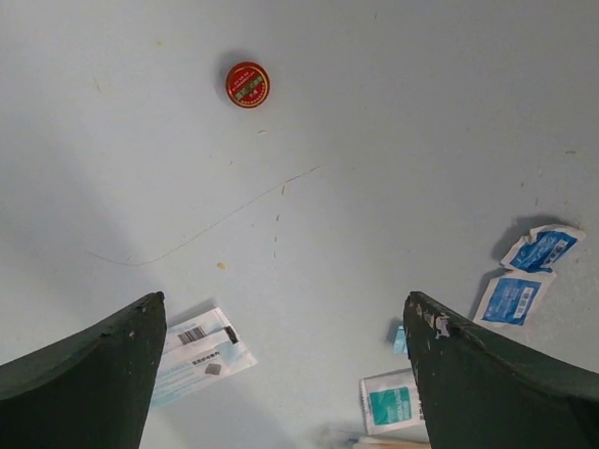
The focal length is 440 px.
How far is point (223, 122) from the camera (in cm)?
27.0
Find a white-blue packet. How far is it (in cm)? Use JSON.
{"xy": [539, 250], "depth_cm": 31.2}
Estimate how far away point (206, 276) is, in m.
0.309
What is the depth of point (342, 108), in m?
0.271
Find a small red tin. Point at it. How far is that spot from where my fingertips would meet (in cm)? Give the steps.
Where the fingertips would meet: at (283, 302), depth ≈ 14.9 cm
Small red tin: at (247, 84), depth ≈ 25.6 cm
Forward = object depth − fingertip depth = 25.6 − 14.9 = 10.7 cm
Right of the fingertips ≈ -2.2 cm
Down from the fingertips ≈ -11.3 cm
Straight-line distance = √(forward² + right² + down²) = √(10.7² + (-2.2)² + (-11.3)²) = 15.7 cm
